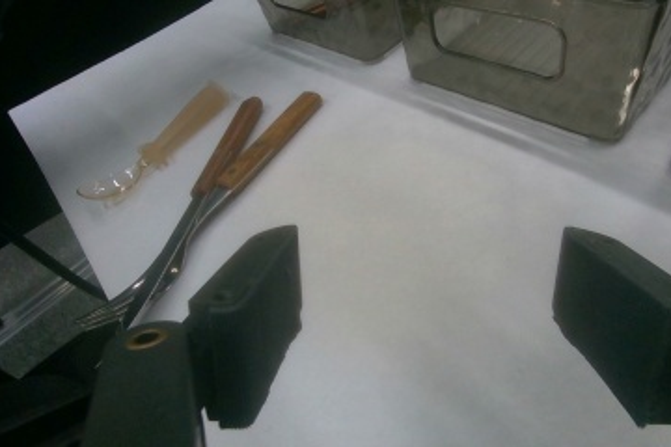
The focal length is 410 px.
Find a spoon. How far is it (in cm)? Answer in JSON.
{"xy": [205, 105], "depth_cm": 31.8}
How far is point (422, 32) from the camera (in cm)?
25.0
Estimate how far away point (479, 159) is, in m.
0.232
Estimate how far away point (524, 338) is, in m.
0.166
